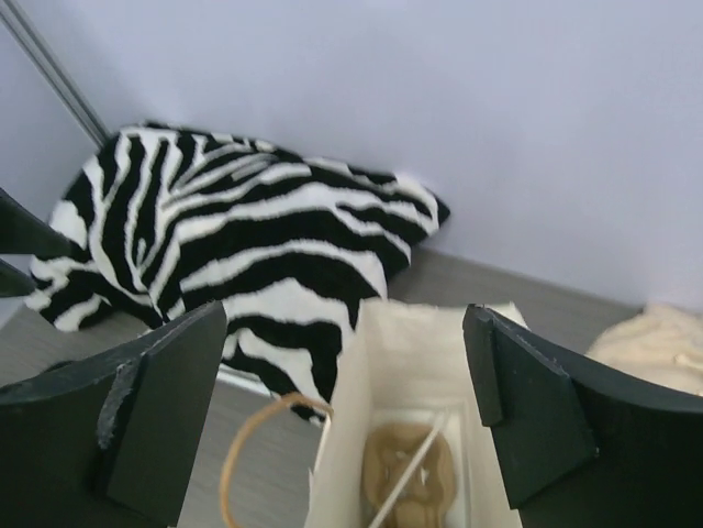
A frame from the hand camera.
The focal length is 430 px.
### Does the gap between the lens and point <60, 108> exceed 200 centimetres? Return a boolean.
false

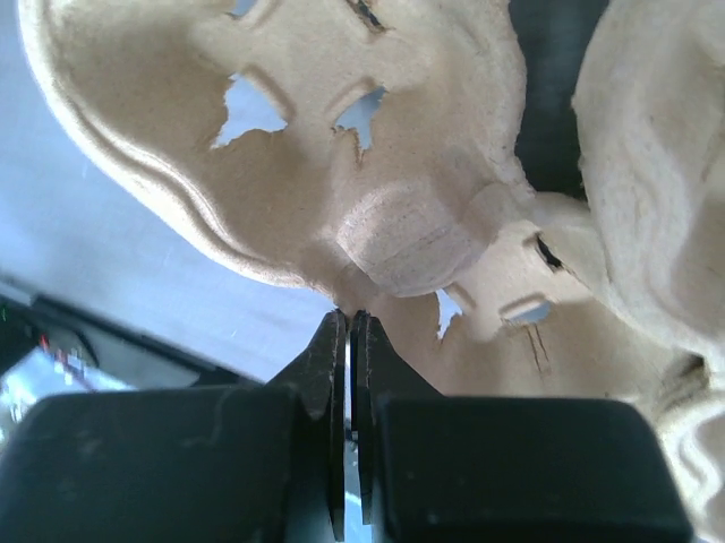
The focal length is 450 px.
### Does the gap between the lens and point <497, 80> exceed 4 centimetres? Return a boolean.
true

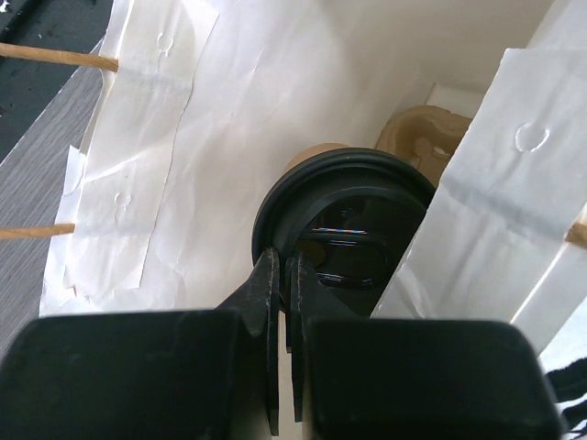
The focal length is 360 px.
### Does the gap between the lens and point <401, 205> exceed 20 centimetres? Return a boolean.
false

